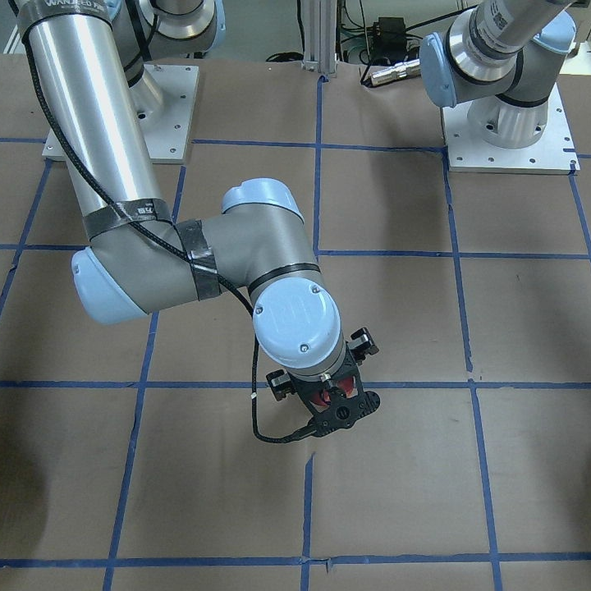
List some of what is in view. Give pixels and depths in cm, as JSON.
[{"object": "black power adapter", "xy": [388, 38], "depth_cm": 223.4}]
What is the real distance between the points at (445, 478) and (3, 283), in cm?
74.9
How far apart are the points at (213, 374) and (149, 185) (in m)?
0.382
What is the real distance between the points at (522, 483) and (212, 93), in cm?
92.2
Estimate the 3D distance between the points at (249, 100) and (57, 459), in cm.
74.1
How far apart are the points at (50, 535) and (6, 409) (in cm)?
19.6
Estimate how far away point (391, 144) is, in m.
1.100
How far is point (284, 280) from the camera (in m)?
0.518
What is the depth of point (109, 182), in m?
0.521
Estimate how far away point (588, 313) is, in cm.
93.9
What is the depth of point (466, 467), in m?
0.803
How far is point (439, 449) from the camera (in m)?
0.814
